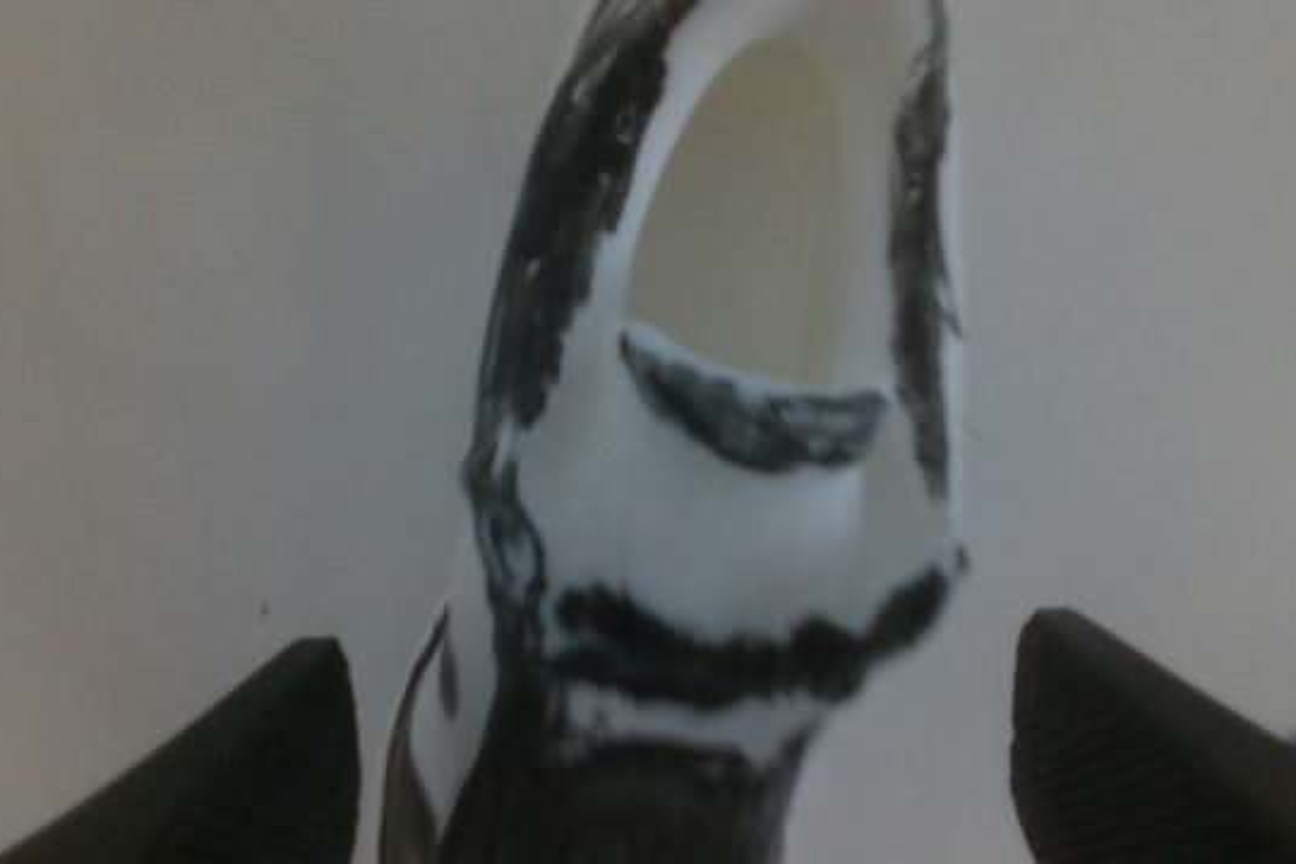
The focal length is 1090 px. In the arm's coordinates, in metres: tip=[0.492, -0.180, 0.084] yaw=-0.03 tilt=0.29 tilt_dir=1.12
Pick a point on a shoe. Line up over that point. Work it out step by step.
Shoe: at (704, 481)
Where the gripper would land: (690, 715)
Offset right in the image: about 0.003 m
Offset up in the image: about 0.025 m
Image right, in the arm's axes = (cos(yaw), sin(yaw)) = (cos(-0.03), sin(-0.03)) = (1.000, -0.030)
Image up, in the arm's axes = (-sin(yaw), cos(yaw)) = (0.030, 1.000)
Move = offset right * image right + offset up * image up = 0.003 * (1.000, -0.030) + 0.025 * (0.030, 1.000) = (0.004, 0.025) m
New position = tip + move = (0.492, -0.180) + (0.004, 0.025) = (0.496, -0.155) m
Distance to move = sqrt(0.004^2 + 0.025^2) = 0.025 m
Lined up already (within 0.02 m)? 0.025 >= 0.02, so no
